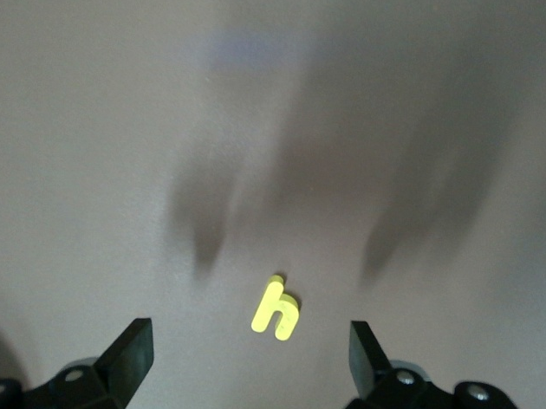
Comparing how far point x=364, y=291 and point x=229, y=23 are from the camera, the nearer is point x=229, y=23.
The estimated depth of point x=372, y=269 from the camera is nineteen centimetres.
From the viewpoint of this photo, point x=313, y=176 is seventeen centimetres away.
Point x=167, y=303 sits twenty centimetres from the camera.
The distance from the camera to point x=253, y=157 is seventeen centimetres.
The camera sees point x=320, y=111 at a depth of sixteen centimetres.
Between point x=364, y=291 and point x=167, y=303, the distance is eleven centimetres.
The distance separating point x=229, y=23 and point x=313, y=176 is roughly eight centimetres.
